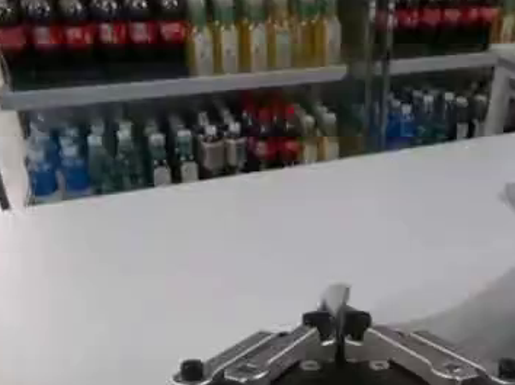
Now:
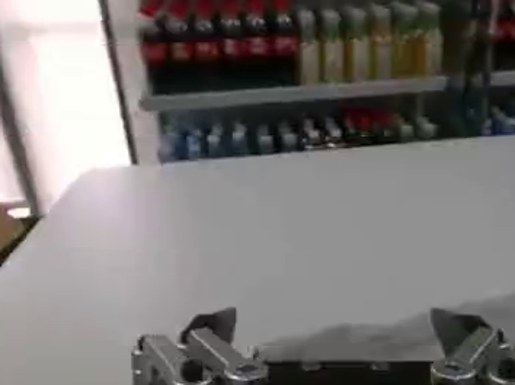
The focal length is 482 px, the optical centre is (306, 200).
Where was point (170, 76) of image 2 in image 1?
[34, 67]
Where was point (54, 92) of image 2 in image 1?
out of view
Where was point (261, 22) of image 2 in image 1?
[142, 4]
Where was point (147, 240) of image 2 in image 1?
[60, 332]
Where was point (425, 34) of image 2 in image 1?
[323, 20]
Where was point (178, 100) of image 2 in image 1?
[45, 97]
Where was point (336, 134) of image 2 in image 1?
[235, 128]
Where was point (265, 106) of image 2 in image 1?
[153, 100]
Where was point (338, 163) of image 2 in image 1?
[277, 189]
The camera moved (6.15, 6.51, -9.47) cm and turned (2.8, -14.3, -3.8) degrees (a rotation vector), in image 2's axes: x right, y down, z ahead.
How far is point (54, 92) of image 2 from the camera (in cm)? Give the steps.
Same point in image 1: out of view, so can't triangulate
Depth: about 189.5 cm
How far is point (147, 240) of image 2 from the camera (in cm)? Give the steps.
Same point in image 1: (60, 332)
Lens distortion: small
Corrected for the turn = (60, 332) rotated by (-2.8, 14.3, 3.8) degrees = (187, 333)
Shift in y = 333 - 240 = 93 px
Pixels from centre = 333 - 200 = 133 px
Depth = (focal length * move down - pixels from centre * move ahead) / shift = (482 * 6.51 - 133 * (-9.47)) / 93 = (3137.82 - (-1259.51)) / 93 = 4397.33 / 93 = 47.3 cm
